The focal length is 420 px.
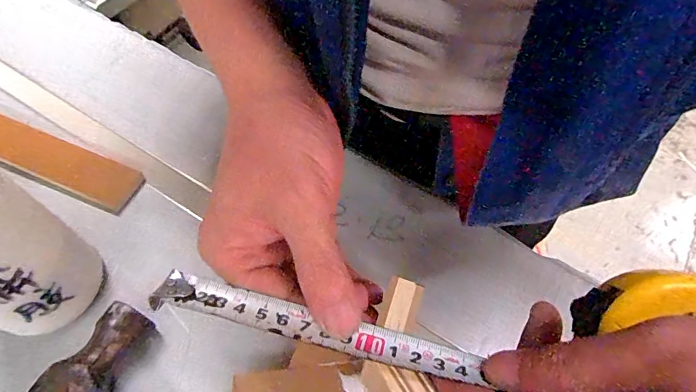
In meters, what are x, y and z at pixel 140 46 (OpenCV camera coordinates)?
(-0.197, -0.141, 0.411)

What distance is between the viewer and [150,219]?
324mm

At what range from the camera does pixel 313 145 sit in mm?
187

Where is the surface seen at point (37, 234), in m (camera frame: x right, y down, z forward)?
(-0.168, 0.021, 0.231)

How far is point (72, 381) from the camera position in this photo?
0.241 meters

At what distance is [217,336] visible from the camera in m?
0.277

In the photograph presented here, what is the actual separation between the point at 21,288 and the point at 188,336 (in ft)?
0.314

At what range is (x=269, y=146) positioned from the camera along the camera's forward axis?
0.605ft

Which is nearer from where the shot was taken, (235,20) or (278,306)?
(278,306)

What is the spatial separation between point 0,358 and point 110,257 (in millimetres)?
86

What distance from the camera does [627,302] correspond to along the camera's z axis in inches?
6.04

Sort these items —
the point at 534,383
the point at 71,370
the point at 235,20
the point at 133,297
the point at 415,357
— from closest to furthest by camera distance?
the point at 534,383 < the point at 415,357 < the point at 235,20 < the point at 71,370 < the point at 133,297

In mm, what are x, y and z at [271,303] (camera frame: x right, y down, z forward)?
(-35, 49, 191)

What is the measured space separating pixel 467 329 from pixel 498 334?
2.0cm

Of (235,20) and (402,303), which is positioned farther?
(235,20)

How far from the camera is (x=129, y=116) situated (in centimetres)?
37.9

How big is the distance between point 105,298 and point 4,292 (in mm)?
72

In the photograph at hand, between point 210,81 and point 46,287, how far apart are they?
0.220 meters

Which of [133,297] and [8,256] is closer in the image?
[8,256]

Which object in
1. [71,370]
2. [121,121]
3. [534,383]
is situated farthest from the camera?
[121,121]

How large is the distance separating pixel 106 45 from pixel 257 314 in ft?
1.149

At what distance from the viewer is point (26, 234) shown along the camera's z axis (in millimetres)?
224

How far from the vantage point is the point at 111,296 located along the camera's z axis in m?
0.293
